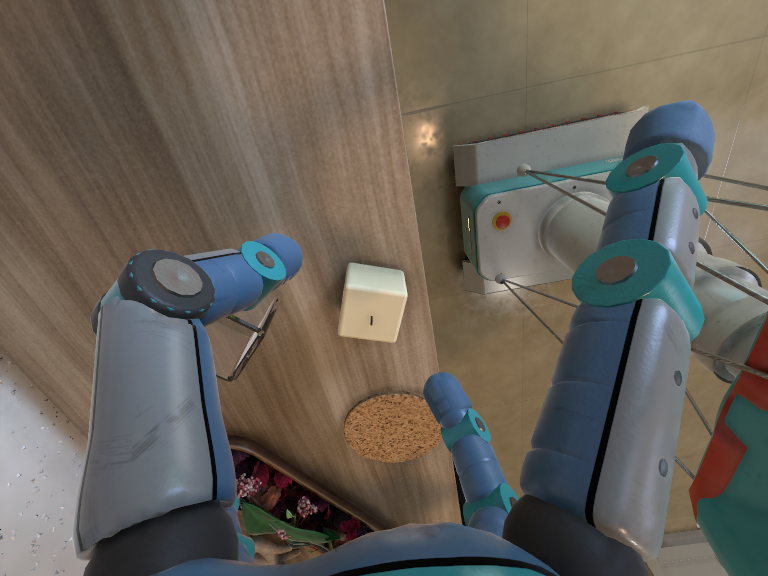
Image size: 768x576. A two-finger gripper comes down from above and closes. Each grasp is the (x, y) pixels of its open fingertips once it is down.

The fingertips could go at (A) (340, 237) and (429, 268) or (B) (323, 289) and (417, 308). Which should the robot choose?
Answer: B

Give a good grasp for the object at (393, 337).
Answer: [[327, 292], [414, 304]]

